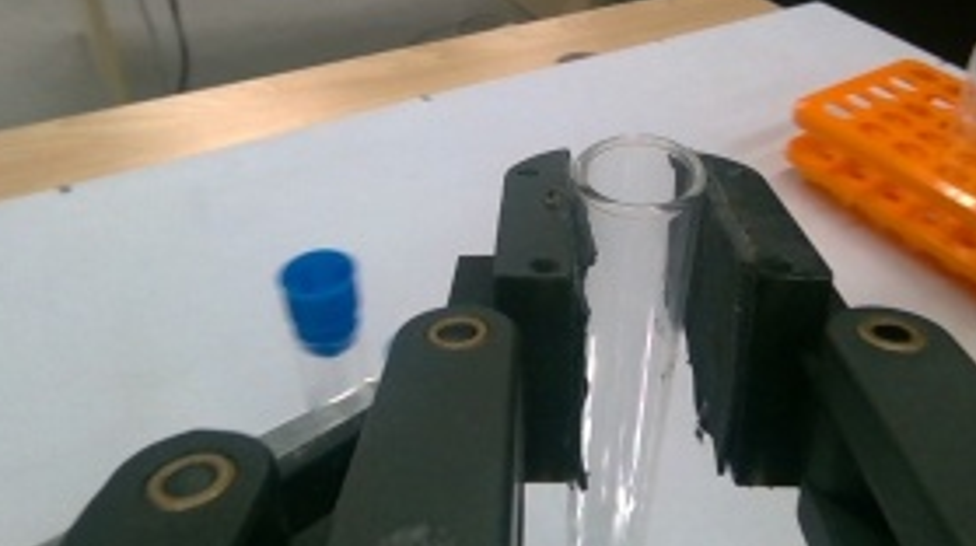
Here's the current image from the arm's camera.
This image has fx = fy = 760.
Query: A speaker who always confuses left and right asks for 'the right one' of the tube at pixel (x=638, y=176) and the blue cap at pixel (x=320, y=288) in this picture. Which do they actually want, the blue cap at pixel (x=320, y=288) or the tube?
Result: The blue cap
Query: A point one quarter of the way from the blue cap at pixel (x=320, y=288) toward the tube lies on which side of the blue cap at pixel (x=320, y=288), left or right?
Result: Right
Query: To touch the tube, would the camera have to travel farther than the blue cap at pixel (x=320, y=288) is from it?
Result: No
